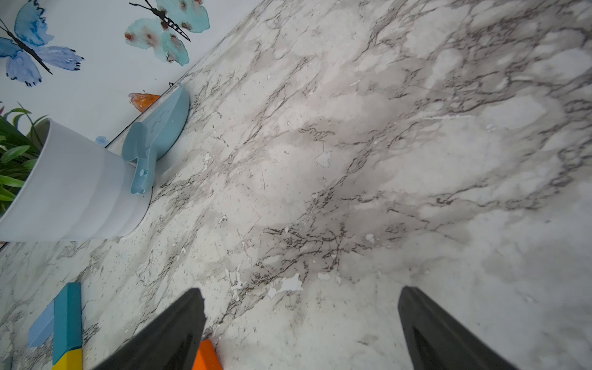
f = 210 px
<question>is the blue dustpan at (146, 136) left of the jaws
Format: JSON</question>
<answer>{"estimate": true}</answer>
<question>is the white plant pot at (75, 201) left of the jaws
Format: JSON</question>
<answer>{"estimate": true}</answer>
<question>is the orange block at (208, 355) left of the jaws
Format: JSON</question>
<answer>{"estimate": true}</answer>
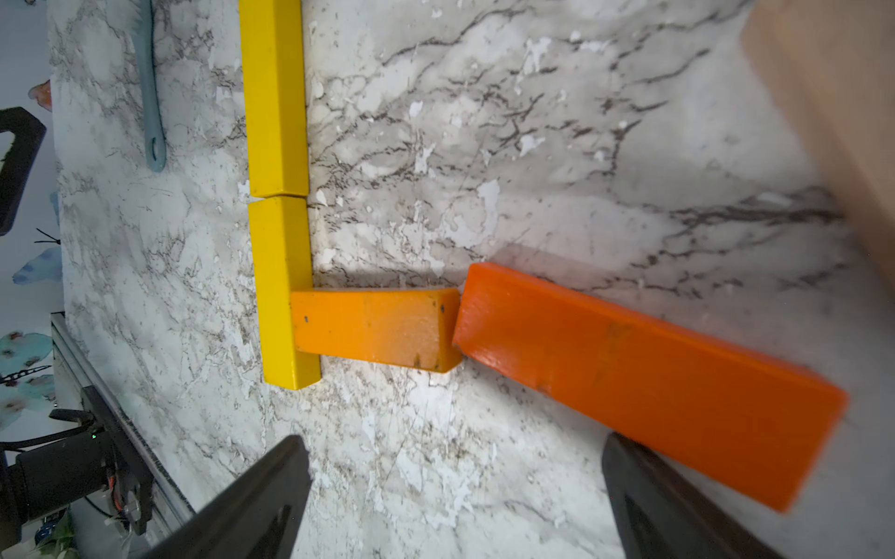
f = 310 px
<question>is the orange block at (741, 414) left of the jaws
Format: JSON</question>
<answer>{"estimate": false}</answer>
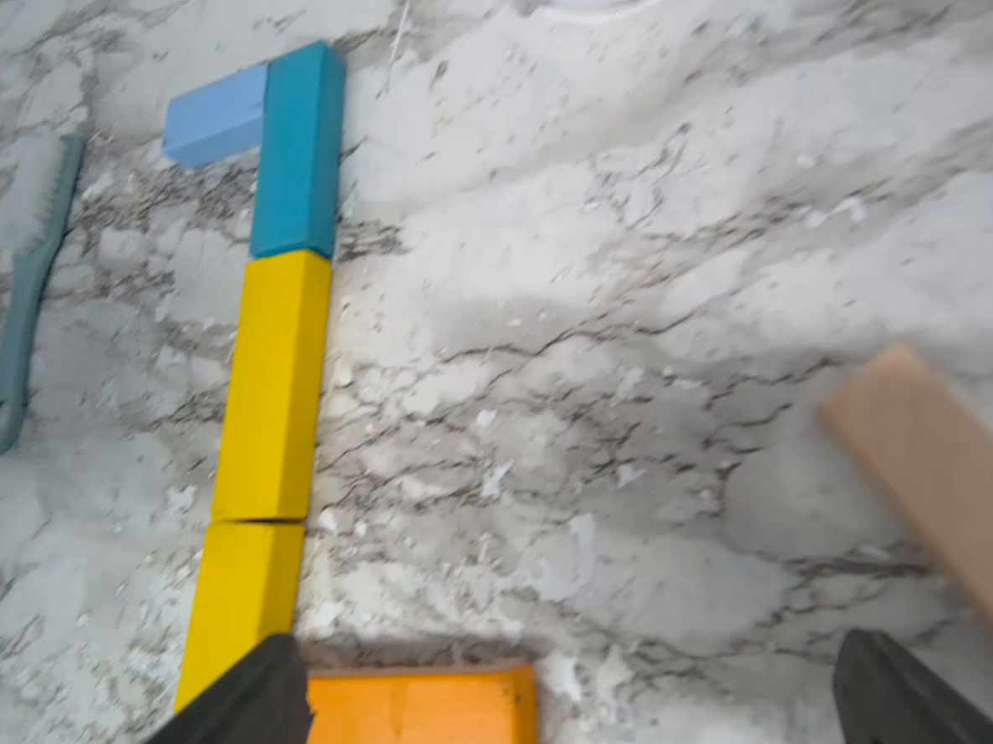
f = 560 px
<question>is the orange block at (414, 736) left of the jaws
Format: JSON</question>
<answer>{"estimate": true}</answer>
